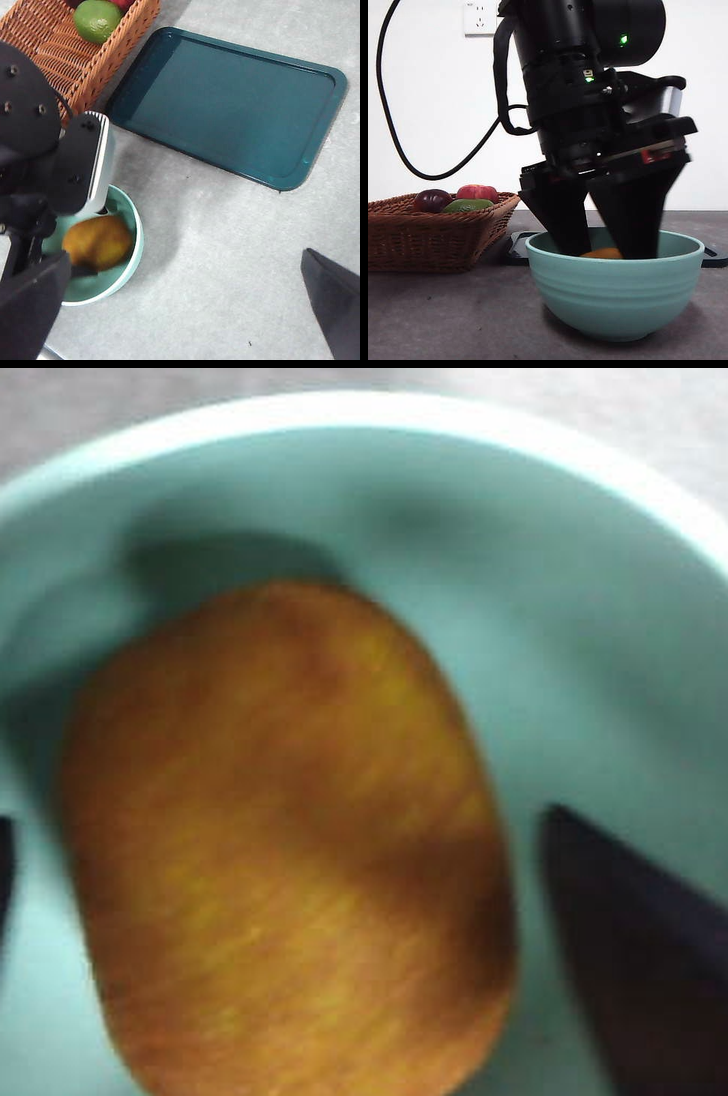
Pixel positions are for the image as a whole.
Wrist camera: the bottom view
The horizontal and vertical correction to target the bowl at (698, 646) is 45 mm to the right and 28 mm up.
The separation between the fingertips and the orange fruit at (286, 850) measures 21 mm.
